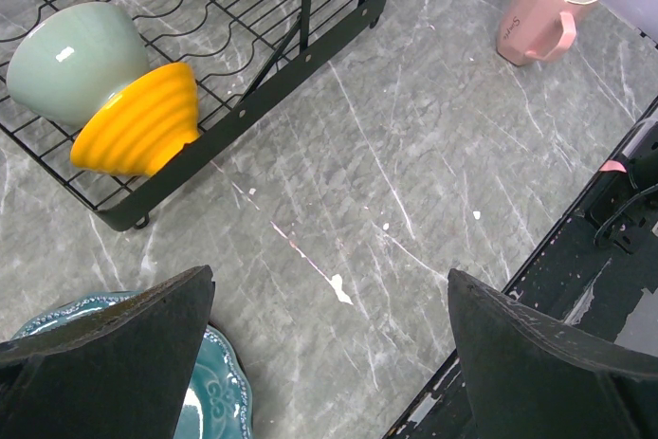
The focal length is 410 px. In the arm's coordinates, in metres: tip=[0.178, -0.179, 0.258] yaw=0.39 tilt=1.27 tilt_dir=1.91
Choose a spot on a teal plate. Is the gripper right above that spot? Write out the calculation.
Teal plate: at (213, 429)
Spot straight below the gripper: (291, 346)
Offset right in the image ~ -0.057 m
Offset up in the image ~ -0.067 m
Image right, in the arm's axes = (cos(yaw), sin(yaw)) = (cos(0.39), sin(0.39)) = (0.925, 0.380)
Image up, in the arm's axes = (-sin(yaw), cos(yaw)) = (-0.380, 0.925)
Move = offset right * image right + offset up * image up = -0.057 * (0.925, 0.380) + (-0.067) * (-0.380, 0.925) = (-0.027, -0.084) m
Goal = tip + move = (0.178, -0.179) + (-0.027, -0.084) = (0.151, -0.263) m
Distance to move = sqrt((-0.027)**2 + (-0.084)**2) = 0.088 m
Lined up (within 0.02 m)? 0.088 >= 0.02, so no
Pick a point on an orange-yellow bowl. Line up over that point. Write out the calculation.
Orange-yellow bowl: at (140, 128)
Spot straight below the gripper: (291, 346)
Offset right in the image ~ -0.130 m
Offset up in the image ~ 0.149 m
Image right, in the arm's axes = (cos(yaw), sin(yaw)) = (cos(0.39), sin(0.39)) = (0.925, 0.380)
Image up, in the arm's axes = (-sin(yaw), cos(yaw)) = (-0.380, 0.925)
Move = offset right * image right + offset up * image up = -0.130 * (0.925, 0.380) + 0.149 * (-0.380, 0.925) = (-0.177, 0.088) m
Goal = tip + move = (0.178, -0.179) + (-0.177, 0.088) = (0.001, -0.091) m
Distance to move = sqrt((-0.177)**2 + 0.088**2) = 0.198 m
Lined up to begin with (within 0.02 m)? 0.198 >= 0.02, so no
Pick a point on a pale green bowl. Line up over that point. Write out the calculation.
Pale green bowl: at (79, 57)
Spot straight below the gripper: (291, 346)
Offset right in the image ~ -0.181 m
Offset up in the image ~ 0.197 m
Image right, in the arm's axes = (cos(yaw), sin(yaw)) = (cos(0.39), sin(0.39)) = (0.925, 0.380)
Image up, in the arm's axes = (-sin(yaw), cos(yaw)) = (-0.380, 0.925)
Move = offset right * image right + offset up * image up = -0.181 * (0.925, 0.380) + 0.197 * (-0.380, 0.925) = (-0.242, 0.113) m
Goal = tip + move = (0.178, -0.179) + (-0.242, 0.113) = (-0.064, -0.066) m
Distance to move = sqrt((-0.242)**2 + 0.113**2) = 0.267 m
Lined up to begin with (within 0.02 m)? 0.267 >= 0.02, so no
